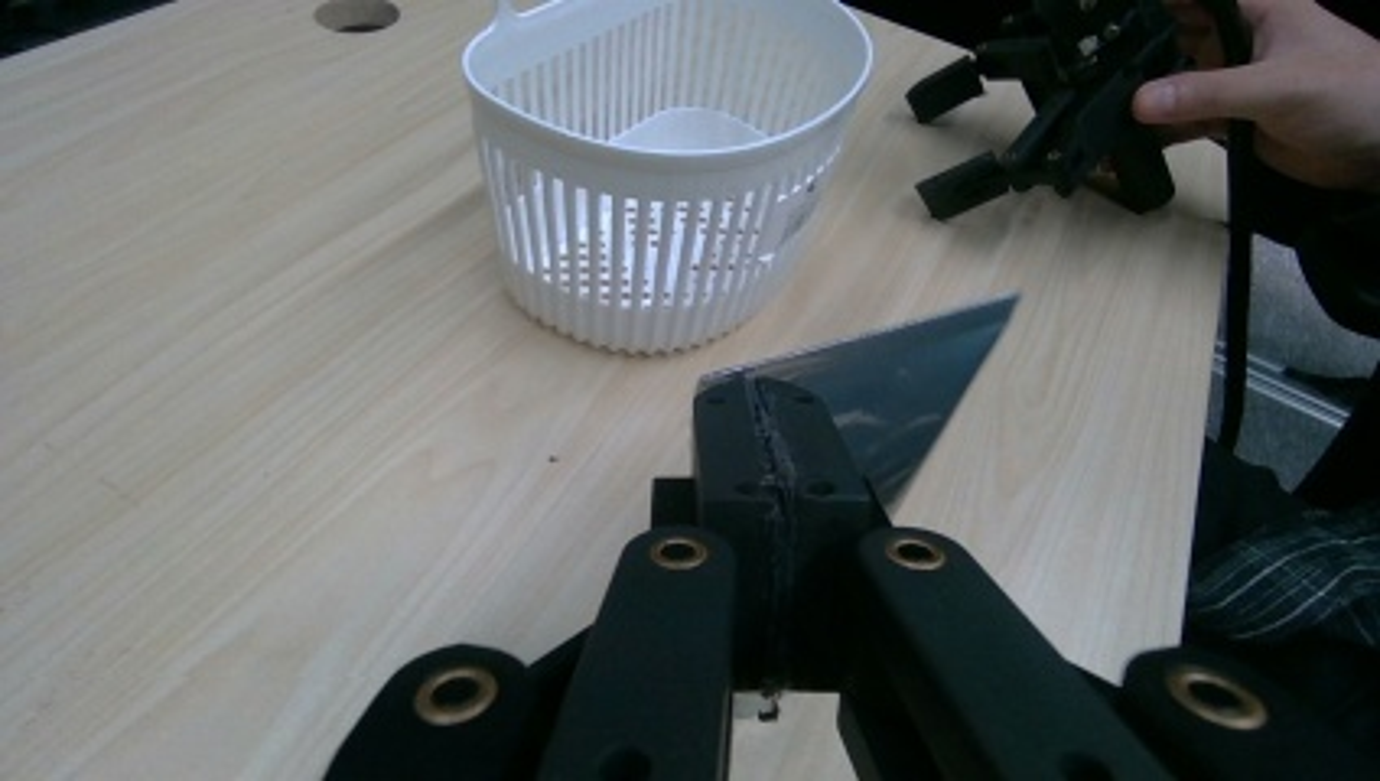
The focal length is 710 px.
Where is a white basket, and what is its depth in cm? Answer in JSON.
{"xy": [662, 105], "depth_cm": 34.4}
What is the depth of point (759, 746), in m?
0.206
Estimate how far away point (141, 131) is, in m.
0.343
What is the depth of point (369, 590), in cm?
22.0
